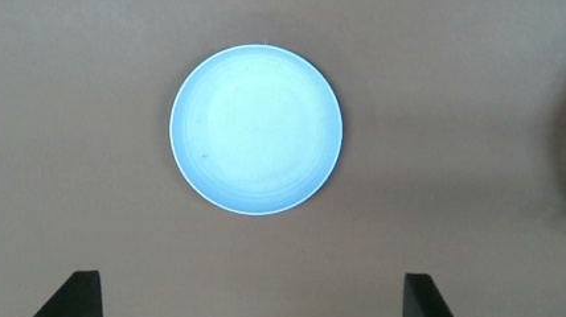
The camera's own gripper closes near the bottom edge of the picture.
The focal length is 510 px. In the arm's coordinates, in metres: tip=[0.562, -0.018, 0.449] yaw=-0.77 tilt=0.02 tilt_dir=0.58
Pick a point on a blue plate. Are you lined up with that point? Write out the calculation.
Blue plate: at (255, 131)
Spot straight below the gripper: (274, 137)
Error right in the picture ≈ -0.023 m
Error up in the picture ≈ 0.007 m
Picture right, in the arm's axes = (cos(yaw), sin(yaw)) = (cos(-0.77), sin(-0.77)) = (0.718, -0.696)
Picture up, in the arm's axes = (-sin(yaw), cos(yaw)) = (0.696, 0.718)
Move = error right × picture right + error up × picture up = -0.023 × (0.718, -0.696) + 0.007 × (0.696, 0.718) = (-0.012, 0.021) m
Target = tip + move = (0.562, -0.018) + (-0.012, 0.021) = (0.550, 0.003) m
Length of the move = √((-0.012)² + 0.021²) = 0.024 m
Lined up (within 0.02 m)? 0.024 ≥ 0.02, so no
